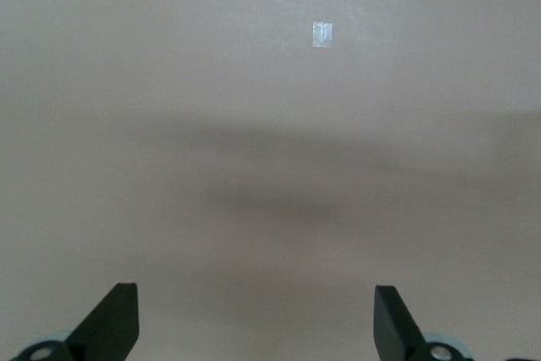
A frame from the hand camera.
### Homework: in the wrist camera image, how far above or below the gripper axis is the small white square?
up by 17.2 cm

### What's the approach-axis offset to the small white square from the fingertips?
36.5 cm

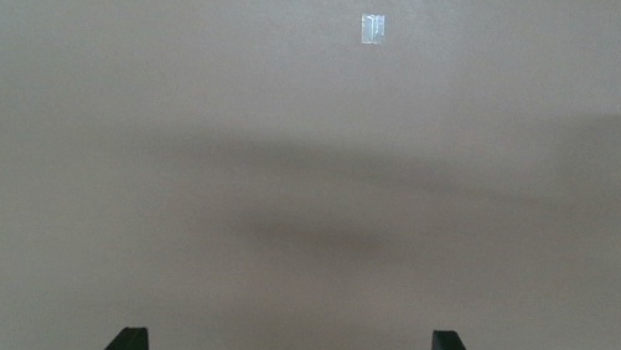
### Homework: in the wrist camera image, how far above or below the gripper axis is the small white square?
up by 17.7 cm

### What's the approach-axis offset to the small white square from the fingertips?
36.8 cm

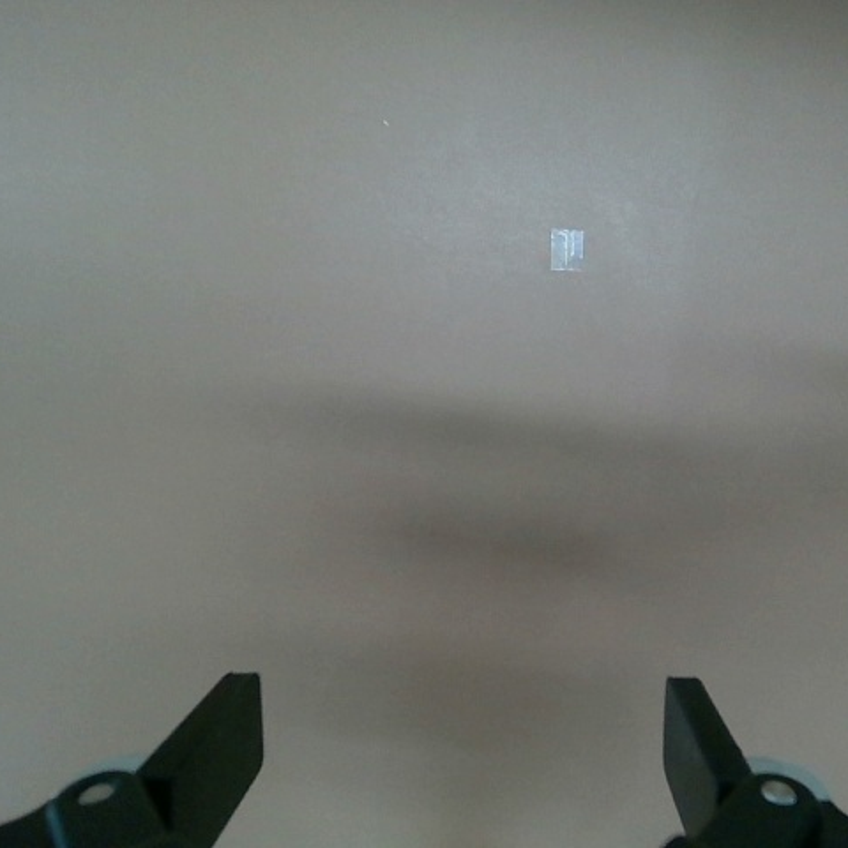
### Homework: in the wrist camera image, how far above or below the gripper axis is the small white square?
up by 17.2 cm

### What's the approach-axis offset to the small white square from the fingertips?
36.6 cm

